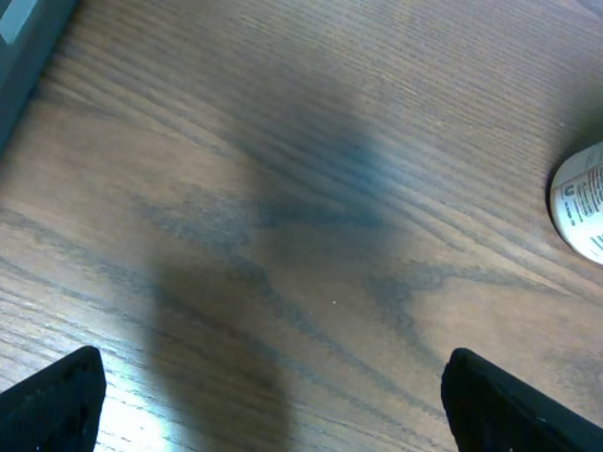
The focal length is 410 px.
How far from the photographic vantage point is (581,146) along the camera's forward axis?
251 millimetres

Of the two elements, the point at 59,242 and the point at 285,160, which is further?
the point at 285,160

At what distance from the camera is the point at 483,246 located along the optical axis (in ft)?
0.730

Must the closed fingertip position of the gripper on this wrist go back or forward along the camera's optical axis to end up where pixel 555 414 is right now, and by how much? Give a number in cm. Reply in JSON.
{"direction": "back", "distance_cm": 2.8}

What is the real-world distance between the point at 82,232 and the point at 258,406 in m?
0.111

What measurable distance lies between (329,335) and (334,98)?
123 mm

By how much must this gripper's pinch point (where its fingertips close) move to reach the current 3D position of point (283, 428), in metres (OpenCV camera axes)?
(0.000, 0.057, 0.087)

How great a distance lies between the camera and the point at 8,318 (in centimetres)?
16.3

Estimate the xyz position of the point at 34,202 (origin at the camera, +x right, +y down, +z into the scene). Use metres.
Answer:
(-0.121, -0.011, 0.174)

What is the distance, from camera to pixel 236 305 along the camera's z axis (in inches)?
7.36

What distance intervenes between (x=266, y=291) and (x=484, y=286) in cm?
11.4

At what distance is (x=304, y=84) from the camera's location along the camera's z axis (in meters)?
0.217

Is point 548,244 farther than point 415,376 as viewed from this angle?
Yes

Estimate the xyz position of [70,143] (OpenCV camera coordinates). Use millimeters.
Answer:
(-108, -39, 183)

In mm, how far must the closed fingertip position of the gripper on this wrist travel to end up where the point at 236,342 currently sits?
93

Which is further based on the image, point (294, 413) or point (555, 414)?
point (294, 413)

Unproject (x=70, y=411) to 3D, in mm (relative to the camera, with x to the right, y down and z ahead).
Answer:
(-48, 39, 81)

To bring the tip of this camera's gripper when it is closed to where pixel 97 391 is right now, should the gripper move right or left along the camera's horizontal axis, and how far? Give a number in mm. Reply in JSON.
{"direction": "left", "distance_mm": 42}

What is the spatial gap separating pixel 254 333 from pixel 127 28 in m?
0.165

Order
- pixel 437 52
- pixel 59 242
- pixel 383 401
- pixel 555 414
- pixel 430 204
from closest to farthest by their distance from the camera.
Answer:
pixel 555 414, pixel 59 242, pixel 383 401, pixel 430 204, pixel 437 52

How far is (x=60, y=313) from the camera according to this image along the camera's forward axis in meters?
0.169

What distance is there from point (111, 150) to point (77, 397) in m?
0.133

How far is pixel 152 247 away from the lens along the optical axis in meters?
0.183

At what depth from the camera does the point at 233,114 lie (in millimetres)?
204

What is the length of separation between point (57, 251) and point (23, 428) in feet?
0.412

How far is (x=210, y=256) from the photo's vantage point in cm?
18.8

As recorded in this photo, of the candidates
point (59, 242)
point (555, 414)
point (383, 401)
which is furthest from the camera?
point (383, 401)
